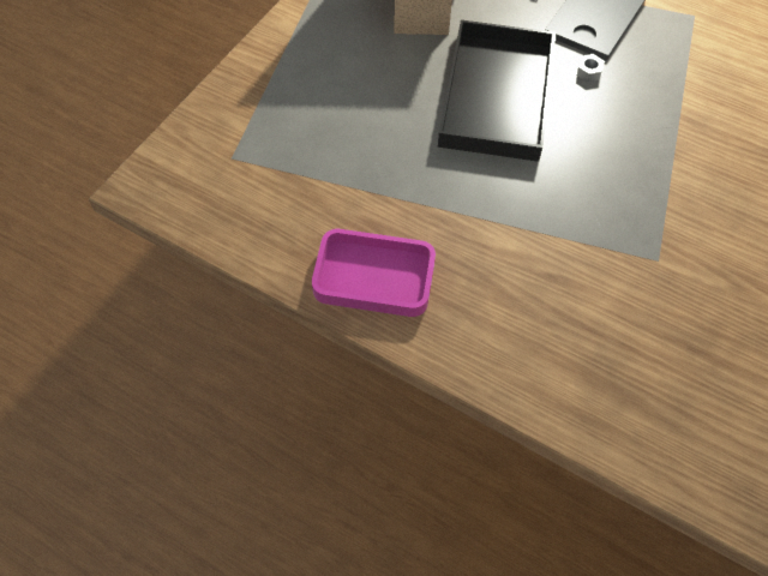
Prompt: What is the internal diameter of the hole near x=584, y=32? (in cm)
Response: 3.3 cm

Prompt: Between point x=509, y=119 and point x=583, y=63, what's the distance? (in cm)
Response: 14.2 cm

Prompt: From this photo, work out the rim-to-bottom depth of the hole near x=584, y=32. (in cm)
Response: 0.7 cm

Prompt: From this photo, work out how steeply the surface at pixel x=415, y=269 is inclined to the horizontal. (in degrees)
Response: 0°

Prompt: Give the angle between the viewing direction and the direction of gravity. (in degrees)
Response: 30°

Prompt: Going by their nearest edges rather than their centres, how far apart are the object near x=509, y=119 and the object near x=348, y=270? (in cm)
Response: 16.1 cm

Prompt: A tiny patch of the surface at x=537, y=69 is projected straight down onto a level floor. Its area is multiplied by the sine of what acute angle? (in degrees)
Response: 90°

